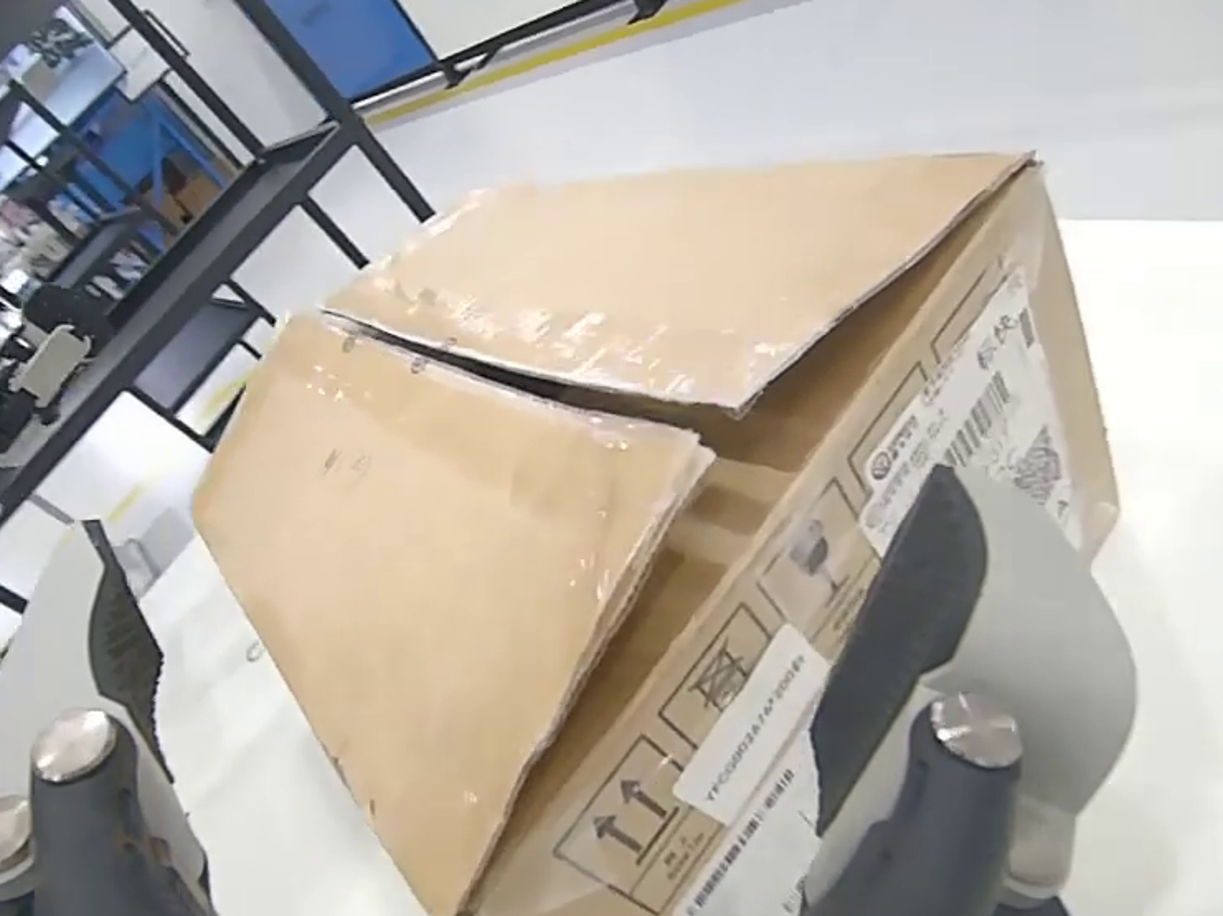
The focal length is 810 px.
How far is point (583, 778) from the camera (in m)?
0.18
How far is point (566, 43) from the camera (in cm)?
332.2
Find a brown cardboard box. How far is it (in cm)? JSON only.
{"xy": [552, 522], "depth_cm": 19.6}
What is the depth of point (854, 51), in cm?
188.4
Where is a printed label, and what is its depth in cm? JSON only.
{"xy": [750, 733], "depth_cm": 20.0}
